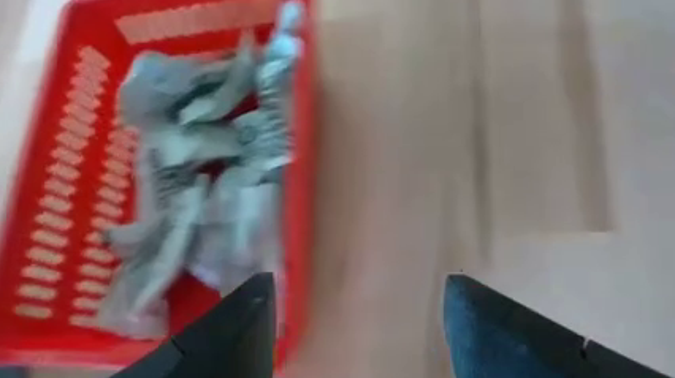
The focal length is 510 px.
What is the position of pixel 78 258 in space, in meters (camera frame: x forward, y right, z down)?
(0.204, -0.106, 0.028)

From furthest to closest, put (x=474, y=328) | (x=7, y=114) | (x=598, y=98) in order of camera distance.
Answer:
(x=7, y=114), (x=598, y=98), (x=474, y=328)

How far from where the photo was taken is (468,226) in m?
0.199

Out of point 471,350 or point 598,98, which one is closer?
point 471,350

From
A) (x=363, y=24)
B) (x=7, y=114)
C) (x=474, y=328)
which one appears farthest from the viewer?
(x=7, y=114)

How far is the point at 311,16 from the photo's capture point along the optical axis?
185 millimetres

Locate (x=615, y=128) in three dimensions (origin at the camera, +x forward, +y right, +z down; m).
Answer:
(0.201, 0.106, -0.023)

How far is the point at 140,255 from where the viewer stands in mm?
210

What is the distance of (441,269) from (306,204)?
5.8cm

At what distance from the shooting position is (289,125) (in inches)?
7.60

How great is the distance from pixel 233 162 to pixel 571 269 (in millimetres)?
136

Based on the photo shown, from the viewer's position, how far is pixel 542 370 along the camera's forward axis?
0.069m

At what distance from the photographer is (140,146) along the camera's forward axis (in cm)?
23.9

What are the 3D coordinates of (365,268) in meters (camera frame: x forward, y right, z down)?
(0.201, 0.011, 0.031)

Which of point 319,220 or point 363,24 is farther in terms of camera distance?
point 363,24

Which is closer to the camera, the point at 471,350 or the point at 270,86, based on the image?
the point at 471,350

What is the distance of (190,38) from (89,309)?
0.410 feet

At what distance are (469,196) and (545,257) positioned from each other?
3.5 cm

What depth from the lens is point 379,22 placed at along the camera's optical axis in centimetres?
24.6

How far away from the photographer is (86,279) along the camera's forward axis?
205 millimetres

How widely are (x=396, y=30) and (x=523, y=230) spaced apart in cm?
11.0

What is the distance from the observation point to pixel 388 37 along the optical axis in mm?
242

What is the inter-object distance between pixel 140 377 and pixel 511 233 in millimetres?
160
